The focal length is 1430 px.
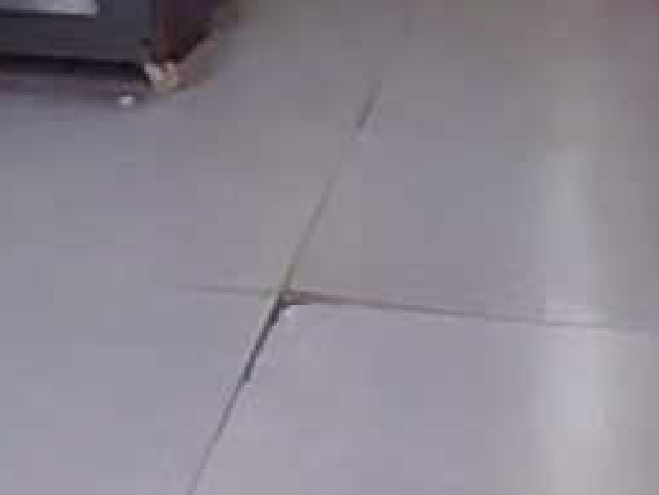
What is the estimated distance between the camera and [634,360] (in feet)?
4.46

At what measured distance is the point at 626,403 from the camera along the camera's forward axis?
50.29 inches

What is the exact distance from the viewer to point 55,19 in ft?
6.48

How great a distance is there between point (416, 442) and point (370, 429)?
46 millimetres

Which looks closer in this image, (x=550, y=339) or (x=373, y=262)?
(x=550, y=339)

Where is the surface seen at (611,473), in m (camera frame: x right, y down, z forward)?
(0.236, 0.189, 1.180)

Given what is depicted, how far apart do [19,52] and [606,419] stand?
106.1cm

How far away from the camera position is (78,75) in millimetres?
1986

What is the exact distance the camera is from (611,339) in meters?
1.39

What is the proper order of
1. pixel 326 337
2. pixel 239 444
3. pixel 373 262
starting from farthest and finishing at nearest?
pixel 373 262 → pixel 326 337 → pixel 239 444

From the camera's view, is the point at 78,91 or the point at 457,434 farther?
the point at 78,91

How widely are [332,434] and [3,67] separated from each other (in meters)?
0.95

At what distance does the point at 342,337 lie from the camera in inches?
51.92

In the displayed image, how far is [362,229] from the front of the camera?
182.5 centimetres

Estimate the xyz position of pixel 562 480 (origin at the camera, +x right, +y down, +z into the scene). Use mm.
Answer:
(192, 192, 1161)

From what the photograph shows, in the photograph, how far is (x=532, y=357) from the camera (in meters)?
1.33

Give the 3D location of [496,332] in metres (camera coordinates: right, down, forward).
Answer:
(0.160, 0.081, 1.359)

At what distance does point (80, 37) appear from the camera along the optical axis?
1.98 meters

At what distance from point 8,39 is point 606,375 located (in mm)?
1019

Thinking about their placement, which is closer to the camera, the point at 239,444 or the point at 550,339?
the point at 239,444

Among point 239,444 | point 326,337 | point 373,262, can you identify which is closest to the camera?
point 239,444

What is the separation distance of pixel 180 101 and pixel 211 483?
107.0cm

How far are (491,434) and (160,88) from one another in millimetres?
996
